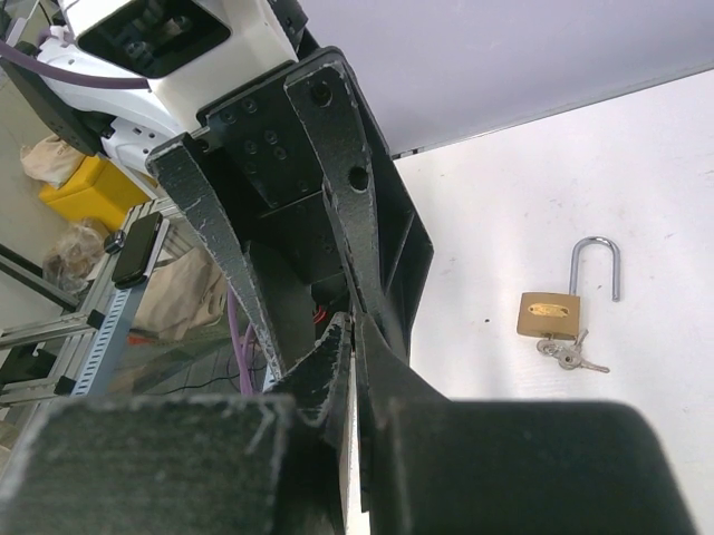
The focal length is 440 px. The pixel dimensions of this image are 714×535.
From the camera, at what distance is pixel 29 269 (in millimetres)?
2262

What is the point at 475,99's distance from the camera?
69.2 centimetres

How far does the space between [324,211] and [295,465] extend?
0.545 ft

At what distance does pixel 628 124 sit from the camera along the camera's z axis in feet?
1.809

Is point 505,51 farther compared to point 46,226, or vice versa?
point 46,226

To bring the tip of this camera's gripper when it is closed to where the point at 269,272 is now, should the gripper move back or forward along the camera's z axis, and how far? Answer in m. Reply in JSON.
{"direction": "forward", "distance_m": 0.038}

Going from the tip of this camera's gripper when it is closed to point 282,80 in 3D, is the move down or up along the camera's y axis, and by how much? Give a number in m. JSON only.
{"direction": "up", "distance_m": 0.088}

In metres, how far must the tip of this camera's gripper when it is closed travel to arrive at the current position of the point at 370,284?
0.018

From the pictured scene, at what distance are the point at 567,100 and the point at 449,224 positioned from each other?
1.031 ft

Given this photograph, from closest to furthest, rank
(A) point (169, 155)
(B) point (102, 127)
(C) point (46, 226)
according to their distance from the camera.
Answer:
(A) point (169, 155) < (B) point (102, 127) < (C) point (46, 226)

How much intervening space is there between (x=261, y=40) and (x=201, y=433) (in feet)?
0.514

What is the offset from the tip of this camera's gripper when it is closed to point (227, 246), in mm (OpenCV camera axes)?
(-52, -27, 28)

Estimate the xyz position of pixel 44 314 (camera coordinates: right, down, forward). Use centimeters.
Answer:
(-166.7, 23.5, 227.5)

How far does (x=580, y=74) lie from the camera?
2.122 ft

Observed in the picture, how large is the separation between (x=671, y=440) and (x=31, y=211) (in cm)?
289.2

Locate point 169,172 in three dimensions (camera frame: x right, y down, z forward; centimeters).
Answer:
(-7.5, -3.9, 17.1)

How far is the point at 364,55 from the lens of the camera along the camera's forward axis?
25.30 inches

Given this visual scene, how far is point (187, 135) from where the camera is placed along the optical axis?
0.552 ft

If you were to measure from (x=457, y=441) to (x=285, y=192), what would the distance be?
0.172 metres

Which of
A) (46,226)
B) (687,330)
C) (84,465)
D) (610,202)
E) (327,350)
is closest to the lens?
(84,465)

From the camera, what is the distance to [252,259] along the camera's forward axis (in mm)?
178

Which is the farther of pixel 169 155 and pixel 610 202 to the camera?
pixel 610 202

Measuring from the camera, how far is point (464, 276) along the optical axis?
0.521 meters

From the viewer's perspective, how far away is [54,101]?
391mm

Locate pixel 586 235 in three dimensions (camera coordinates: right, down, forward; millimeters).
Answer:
(257, -39, 487)

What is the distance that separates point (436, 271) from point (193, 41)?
16.80 inches
